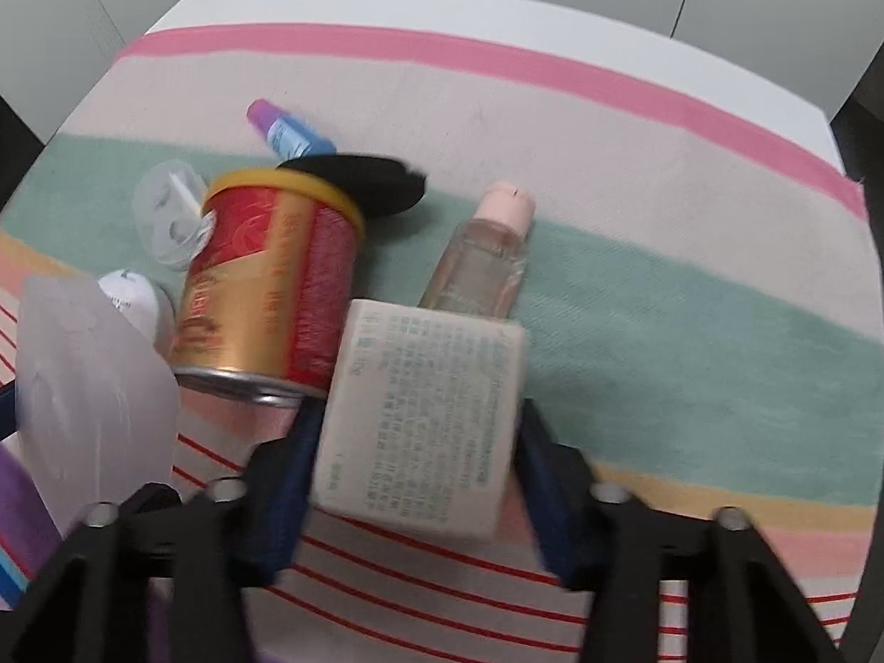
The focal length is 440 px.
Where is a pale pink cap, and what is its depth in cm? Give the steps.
Pixel: (506, 207)
Edge pixels: (483, 196), (533, 217)
Size in pixels = sqrt((533 - 483)**2 + (217 - 196)**2) = 54 px
Physical size ~ 1.9 cm
Distance = focal length * physical size / size in pixels = 440 * 1.9 / 54 = 15.5 cm
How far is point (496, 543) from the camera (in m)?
0.124
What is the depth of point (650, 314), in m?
0.149
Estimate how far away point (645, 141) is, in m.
0.181
